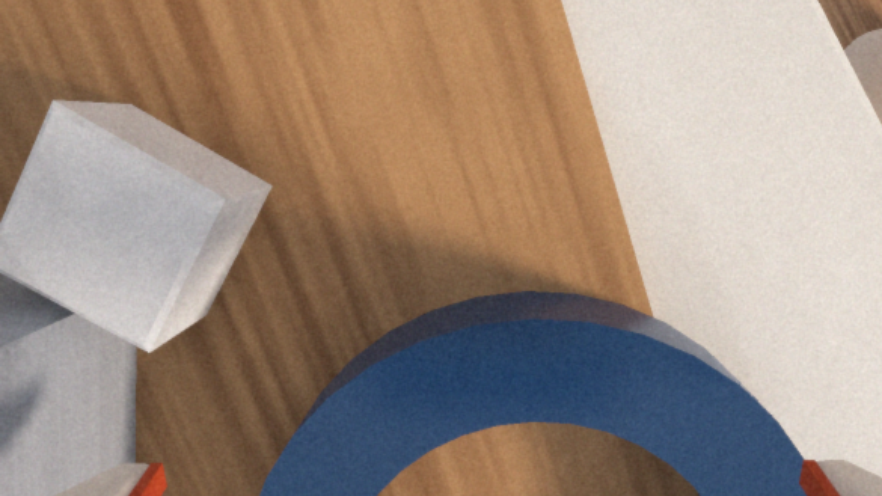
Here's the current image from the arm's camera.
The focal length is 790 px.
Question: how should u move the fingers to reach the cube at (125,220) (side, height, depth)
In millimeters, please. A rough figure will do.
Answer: 58 mm left, then 31 mm up, then 26 mm forward.

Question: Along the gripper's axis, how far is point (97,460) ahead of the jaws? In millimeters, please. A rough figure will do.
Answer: 31 mm.

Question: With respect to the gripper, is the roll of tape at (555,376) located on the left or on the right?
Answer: Right.

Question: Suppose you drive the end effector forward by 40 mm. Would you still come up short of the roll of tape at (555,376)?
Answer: No.

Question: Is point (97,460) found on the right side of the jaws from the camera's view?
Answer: No.

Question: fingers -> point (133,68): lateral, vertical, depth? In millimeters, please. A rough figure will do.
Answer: 66 mm left, then 51 mm up, then 60 mm forward.

